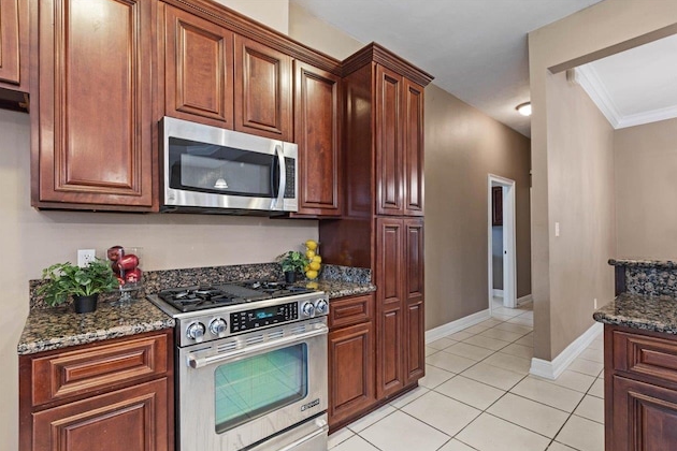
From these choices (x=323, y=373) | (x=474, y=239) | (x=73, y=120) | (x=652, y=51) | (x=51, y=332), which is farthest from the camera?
(x=474, y=239)

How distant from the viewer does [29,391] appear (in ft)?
3.87

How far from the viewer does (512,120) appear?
530cm

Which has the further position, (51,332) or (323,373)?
(323,373)

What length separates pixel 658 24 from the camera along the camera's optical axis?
2354mm

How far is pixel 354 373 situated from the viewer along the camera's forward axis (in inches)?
88.2

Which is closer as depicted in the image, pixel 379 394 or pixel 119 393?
pixel 119 393

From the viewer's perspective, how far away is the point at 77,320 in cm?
143

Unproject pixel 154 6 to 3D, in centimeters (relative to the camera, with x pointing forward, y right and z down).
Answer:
(176, -96, -114)

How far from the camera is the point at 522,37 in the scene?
311 centimetres

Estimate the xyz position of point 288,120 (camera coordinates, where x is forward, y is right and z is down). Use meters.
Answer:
(2.28, -0.34, -0.71)

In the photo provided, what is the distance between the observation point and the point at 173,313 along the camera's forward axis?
5.00 feet

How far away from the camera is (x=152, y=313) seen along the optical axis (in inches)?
61.5

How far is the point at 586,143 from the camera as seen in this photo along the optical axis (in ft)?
13.1

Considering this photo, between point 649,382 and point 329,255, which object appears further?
point 329,255

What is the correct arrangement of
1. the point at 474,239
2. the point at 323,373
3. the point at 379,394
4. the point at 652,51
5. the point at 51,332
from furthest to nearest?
1. the point at 474,239
2. the point at 652,51
3. the point at 379,394
4. the point at 323,373
5. the point at 51,332

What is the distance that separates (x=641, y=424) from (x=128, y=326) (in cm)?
212

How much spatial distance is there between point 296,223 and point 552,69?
2.65 m

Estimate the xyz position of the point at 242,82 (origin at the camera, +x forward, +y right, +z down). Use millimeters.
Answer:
(2056, -588, -877)

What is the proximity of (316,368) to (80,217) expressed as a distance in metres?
1.54

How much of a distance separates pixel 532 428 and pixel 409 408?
2.59 ft

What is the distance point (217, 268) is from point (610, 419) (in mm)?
2220

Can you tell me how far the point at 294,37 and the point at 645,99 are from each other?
16.0ft
